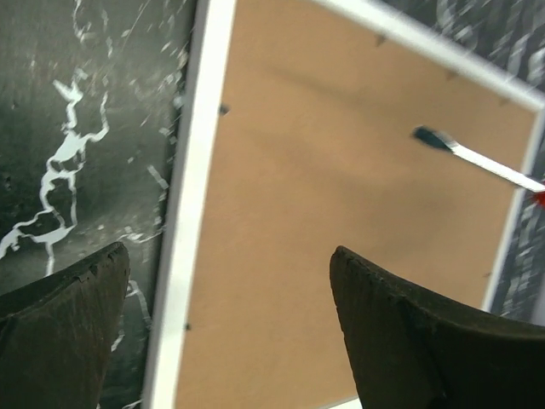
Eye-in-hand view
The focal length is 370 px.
Question: Distance from camera to the surface at [522, 21]: does it exceed 32 centimeters?
A) Yes
B) No
Answer: A)

Question: Distance from camera to the surface at [537, 134]: does it exceed 100 centimeters?
A) Yes
B) No
Answer: B)

Question: Distance from camera to the surface at [174, 25]: does it exceed 8.2 centimeters?
A) Yes
B) No
Answer: A)

Question: Distance from camera to the surface at [398, 223]: does it exceed 63 centimeters?
A) Yes
B) No
Answer: B)

Question: Distance from camera to the surface at [159, 383]: does it exceed 49 centimeters?
A) Yes
B) No
Answer: B)

Question: Distance from camera to the surface at [178, 186]: does it exceed 30 centimeters?
A) Yes
B) No
Answer: B)

Question: I'd like the distance from the camera to the surface at [385, 141].
A) 56.7 centimeters
B) 30.0 centimeters
Answer: B)

